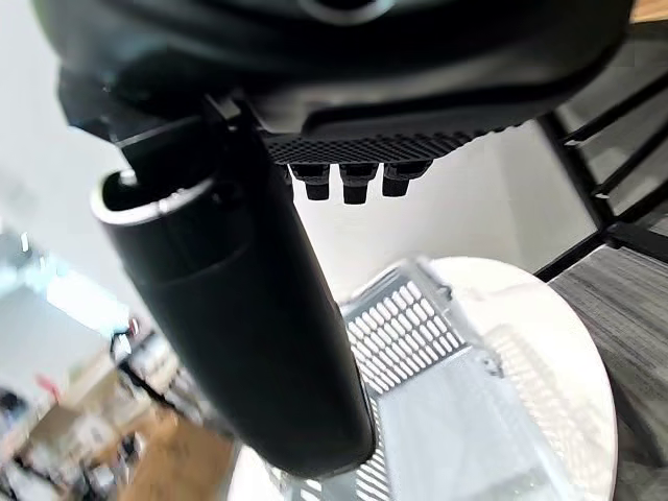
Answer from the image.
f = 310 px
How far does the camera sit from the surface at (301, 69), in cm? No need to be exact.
5 centimetres
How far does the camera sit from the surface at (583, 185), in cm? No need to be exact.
82 centimetres
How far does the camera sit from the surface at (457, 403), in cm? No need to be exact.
48 centimetres
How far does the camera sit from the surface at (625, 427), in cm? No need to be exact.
61 centimetres
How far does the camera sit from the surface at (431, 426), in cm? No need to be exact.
48 centimetres
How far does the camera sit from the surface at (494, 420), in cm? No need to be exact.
42 centimetres
